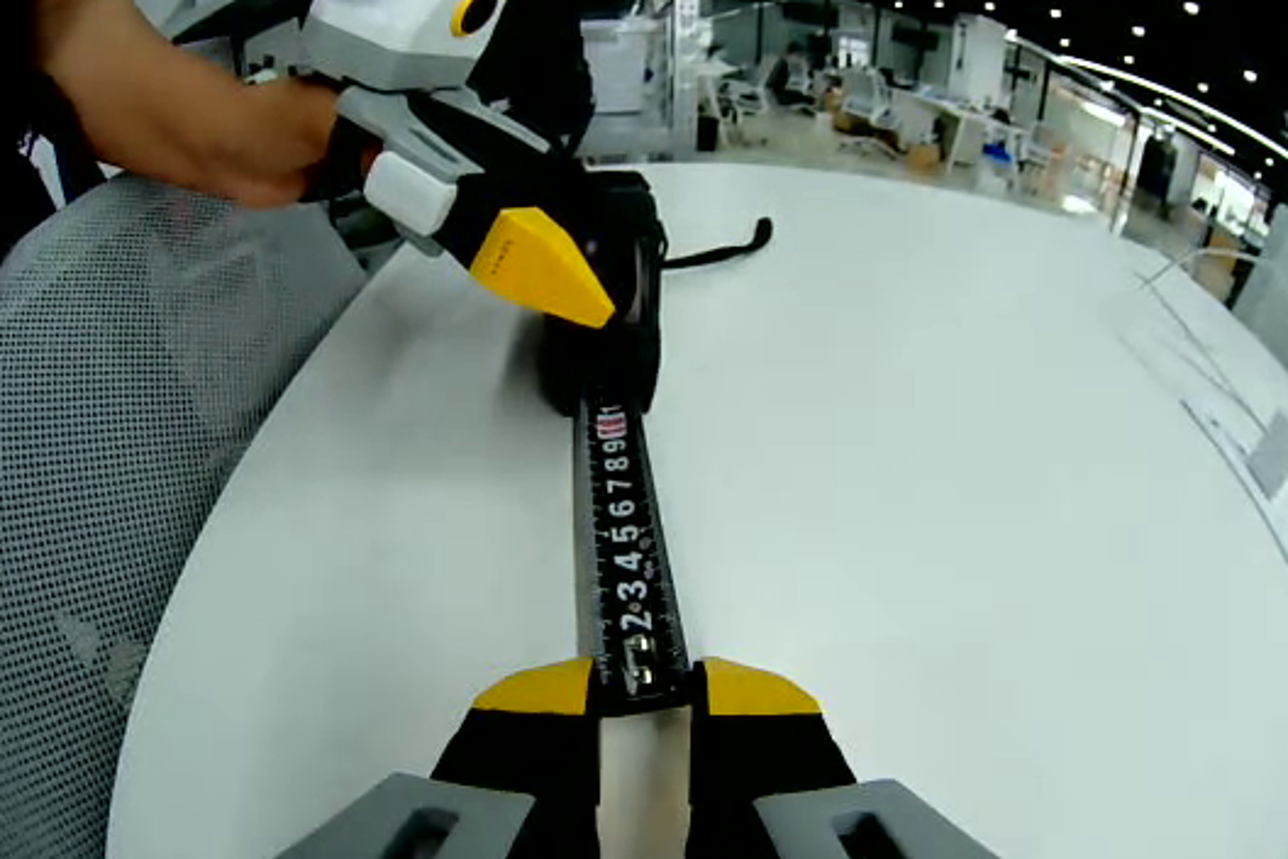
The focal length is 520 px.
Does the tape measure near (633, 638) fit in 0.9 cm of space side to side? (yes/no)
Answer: no
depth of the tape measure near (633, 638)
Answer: 12.0 cm
